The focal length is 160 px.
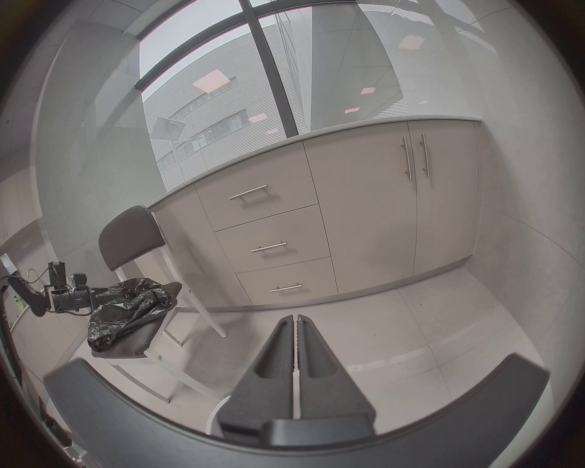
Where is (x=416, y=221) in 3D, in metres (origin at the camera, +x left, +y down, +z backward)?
(-0.490, -0.049, -0.526)

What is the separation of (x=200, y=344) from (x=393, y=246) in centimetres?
113.6

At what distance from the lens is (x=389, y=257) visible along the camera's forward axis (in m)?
0.601

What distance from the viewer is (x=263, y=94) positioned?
30.87 inches

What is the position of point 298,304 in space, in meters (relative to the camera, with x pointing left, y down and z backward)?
(-0.034, 0.398, -0.842)

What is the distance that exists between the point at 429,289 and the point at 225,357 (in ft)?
3.619

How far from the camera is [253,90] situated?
77.6 cm

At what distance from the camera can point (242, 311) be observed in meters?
0.923

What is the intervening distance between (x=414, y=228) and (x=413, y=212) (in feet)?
0.223

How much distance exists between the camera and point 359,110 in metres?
0.793

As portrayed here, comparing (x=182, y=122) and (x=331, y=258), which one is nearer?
(x=331, y=258)

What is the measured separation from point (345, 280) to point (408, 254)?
304 mm

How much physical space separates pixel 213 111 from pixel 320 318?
1458mm

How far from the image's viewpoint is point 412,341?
18.30 inches

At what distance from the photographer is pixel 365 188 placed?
50.3 centimetres

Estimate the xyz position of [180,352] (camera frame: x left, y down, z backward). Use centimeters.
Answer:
(66.9, 70.7, -66.8)

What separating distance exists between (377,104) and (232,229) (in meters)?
1.146

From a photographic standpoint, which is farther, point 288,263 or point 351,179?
point 288,263

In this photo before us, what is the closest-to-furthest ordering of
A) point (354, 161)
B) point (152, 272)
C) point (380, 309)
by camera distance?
point (354, 161) < point (380, 309) < point (152, 272)

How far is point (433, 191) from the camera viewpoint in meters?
0.470

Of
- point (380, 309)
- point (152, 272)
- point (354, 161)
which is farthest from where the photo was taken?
point (152, 272)

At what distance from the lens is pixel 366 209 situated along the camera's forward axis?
1.746ft

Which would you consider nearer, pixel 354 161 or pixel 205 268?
pixel 354 161
